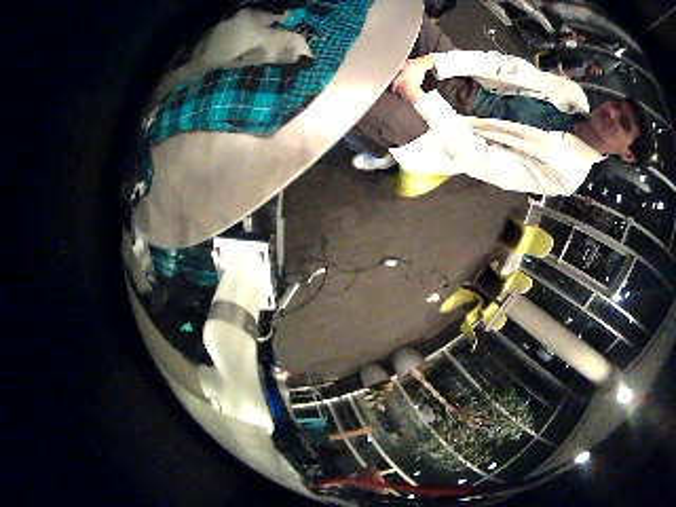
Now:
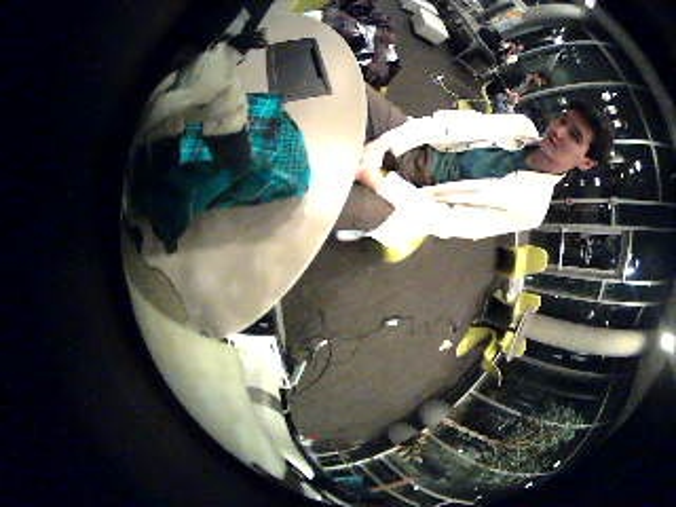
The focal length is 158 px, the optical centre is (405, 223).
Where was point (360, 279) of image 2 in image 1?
[368, 213]
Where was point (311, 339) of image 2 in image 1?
[309, 264]
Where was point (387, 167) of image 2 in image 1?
[426, 90]
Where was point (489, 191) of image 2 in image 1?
[532, 139]
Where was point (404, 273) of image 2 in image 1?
[413, 218]
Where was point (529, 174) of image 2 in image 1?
[575, 139]
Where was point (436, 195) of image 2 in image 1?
[475, 127]
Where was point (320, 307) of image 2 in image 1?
[323, 233]
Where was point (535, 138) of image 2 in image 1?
[586, 111]
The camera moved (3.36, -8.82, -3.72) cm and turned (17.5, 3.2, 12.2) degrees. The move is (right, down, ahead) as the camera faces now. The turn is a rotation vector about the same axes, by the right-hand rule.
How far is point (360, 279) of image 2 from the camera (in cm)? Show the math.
Same point in image 1: (368, 213)
Lens distortion: small
With the camera's turn undone = (368, 213) rotated by (-17.5, -3.2, -12.2) degrees = (361, 272)
Disparity in y = 272 - 279 = -7 px, too small to triangulate
Depth by eye ≈ 109.3 cm
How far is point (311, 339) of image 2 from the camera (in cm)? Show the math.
Same point in image 1: (309, 264)
Lens distortion: too large to triangulate
Depth by eye ≈ 85.2 cm
